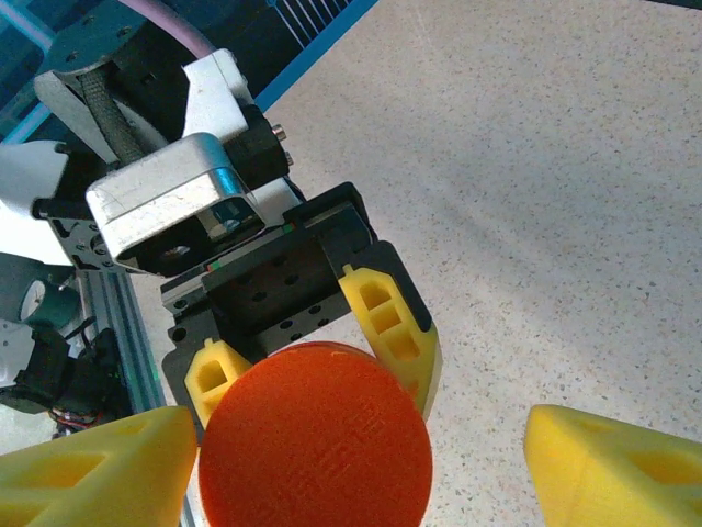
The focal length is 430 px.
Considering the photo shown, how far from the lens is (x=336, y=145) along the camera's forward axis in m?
0.589

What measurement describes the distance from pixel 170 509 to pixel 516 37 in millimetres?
593

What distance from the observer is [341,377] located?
94 millimetres

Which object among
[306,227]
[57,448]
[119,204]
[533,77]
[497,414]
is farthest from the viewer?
[533,77]

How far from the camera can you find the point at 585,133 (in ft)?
1.360

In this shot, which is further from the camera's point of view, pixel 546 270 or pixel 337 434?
pixel 546 270

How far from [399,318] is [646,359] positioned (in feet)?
0.814

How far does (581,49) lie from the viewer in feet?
1.515

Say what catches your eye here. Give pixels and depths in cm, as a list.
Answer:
- cap [316,438]: 9.1 cm

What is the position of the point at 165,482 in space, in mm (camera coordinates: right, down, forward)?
(-35, 40, 80)

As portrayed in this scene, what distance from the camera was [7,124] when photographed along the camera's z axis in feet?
2.007

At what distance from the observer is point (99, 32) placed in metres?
0.173

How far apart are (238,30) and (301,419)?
0.762 meters

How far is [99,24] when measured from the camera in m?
0.176

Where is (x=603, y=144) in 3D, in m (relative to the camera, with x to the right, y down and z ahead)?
(0.236, -0.116, 0.400)

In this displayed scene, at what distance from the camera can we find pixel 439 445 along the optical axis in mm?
351

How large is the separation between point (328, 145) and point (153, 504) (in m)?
0.564

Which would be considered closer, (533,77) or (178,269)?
(178,269)
